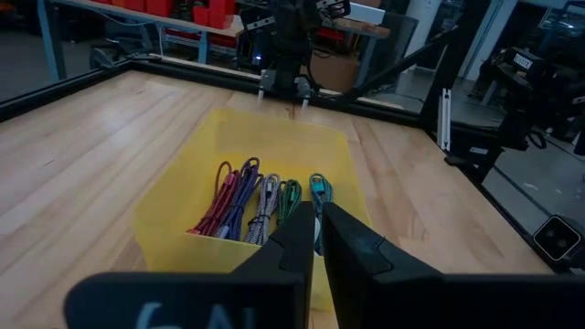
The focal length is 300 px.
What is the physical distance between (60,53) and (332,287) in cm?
318.9

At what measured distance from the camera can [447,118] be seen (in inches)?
26.55

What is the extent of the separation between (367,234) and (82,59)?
4.006 m

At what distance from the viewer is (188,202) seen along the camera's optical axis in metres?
0.315

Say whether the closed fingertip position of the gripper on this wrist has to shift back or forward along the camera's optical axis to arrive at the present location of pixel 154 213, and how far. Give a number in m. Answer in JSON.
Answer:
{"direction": "forward", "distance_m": 0.130}

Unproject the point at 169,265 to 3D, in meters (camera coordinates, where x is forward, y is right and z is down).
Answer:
(0.222, -0.095, 0.074)

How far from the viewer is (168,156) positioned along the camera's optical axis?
39.9 cm

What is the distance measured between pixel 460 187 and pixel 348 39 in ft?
7.312

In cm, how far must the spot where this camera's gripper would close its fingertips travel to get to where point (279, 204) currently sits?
23.8

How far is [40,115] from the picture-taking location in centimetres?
42.5

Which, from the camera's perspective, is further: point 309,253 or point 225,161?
point 225,161

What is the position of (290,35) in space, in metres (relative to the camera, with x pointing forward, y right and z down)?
(0.624, -0.009, -0.279)

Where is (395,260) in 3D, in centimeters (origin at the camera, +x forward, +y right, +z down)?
(6.5, 2.2, 2.0)

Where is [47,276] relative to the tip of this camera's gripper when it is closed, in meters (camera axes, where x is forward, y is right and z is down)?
(0.110, -0.196, 0.063)

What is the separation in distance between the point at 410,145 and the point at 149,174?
0.508m

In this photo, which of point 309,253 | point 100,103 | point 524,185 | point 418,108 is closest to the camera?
point 309,253

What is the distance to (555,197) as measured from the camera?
2.656 metres

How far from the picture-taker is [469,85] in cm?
515.7

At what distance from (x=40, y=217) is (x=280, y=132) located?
27.5 centimetres

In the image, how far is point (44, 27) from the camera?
2255mm

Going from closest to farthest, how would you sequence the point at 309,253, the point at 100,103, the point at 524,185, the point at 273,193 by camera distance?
the point at 309,253, the point at 273,193, the point at 100,103, the point at 524,185

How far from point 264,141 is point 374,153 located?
9.21 inches

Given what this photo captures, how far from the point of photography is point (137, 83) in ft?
2.020

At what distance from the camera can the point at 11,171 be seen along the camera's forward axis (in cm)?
31.0

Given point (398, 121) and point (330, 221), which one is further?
point (398, 121)

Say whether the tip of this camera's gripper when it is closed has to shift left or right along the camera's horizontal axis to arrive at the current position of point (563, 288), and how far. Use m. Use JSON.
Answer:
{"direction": "right", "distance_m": 0.022}
